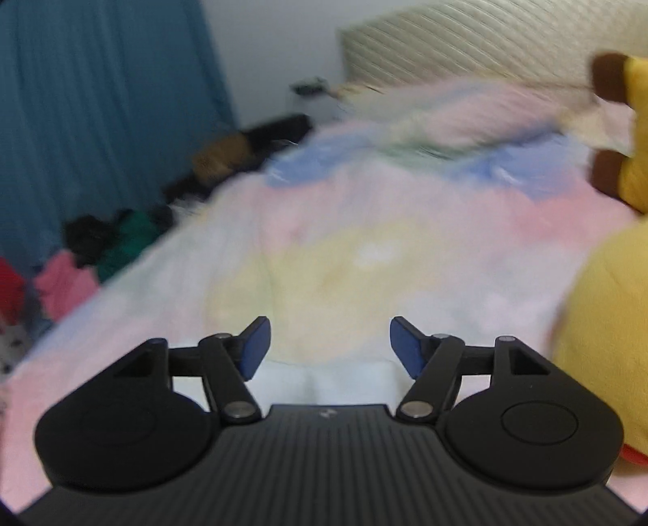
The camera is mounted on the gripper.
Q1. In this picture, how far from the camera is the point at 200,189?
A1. 1.600 meters

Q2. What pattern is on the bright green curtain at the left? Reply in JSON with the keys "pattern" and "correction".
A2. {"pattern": "none visible, it looks plain", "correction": "the curtain is blue, not bright green"}

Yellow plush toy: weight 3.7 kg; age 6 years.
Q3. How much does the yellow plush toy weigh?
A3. The yellow plush toy weighs 3.7 kg.

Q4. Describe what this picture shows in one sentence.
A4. A black gripper with blue-tipped fingers faces a bed with a pastel cover, with a yellow plush toy on the right and a blue curtain and a pile of clothes on the left.

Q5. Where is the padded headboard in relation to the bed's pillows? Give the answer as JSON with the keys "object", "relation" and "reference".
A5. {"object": "padded headboard", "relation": "behind", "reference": "pillows"}

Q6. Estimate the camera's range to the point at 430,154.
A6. 0.575 meters

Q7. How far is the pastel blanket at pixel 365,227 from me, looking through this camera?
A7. 0.425 meters

